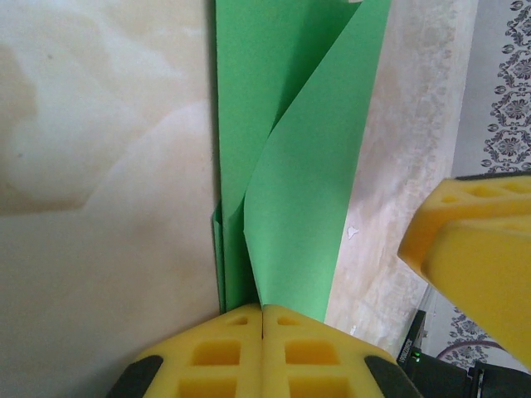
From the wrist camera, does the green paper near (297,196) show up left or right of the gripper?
right
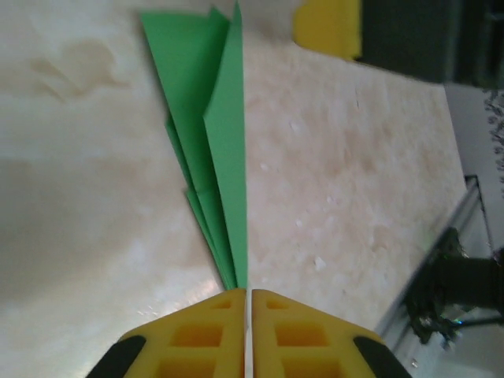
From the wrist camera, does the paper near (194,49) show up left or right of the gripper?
left
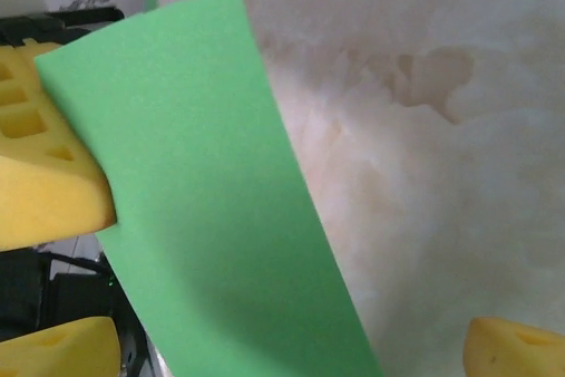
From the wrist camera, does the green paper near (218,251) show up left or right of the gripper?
left
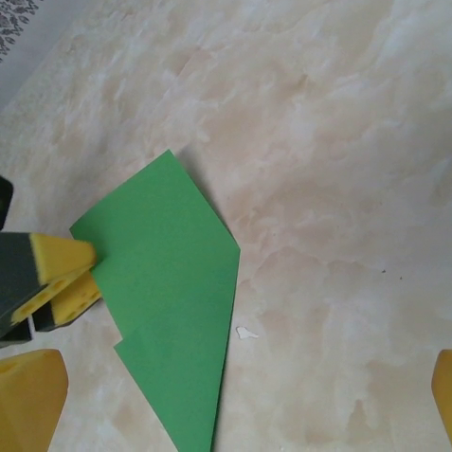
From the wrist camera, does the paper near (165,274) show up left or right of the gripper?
left
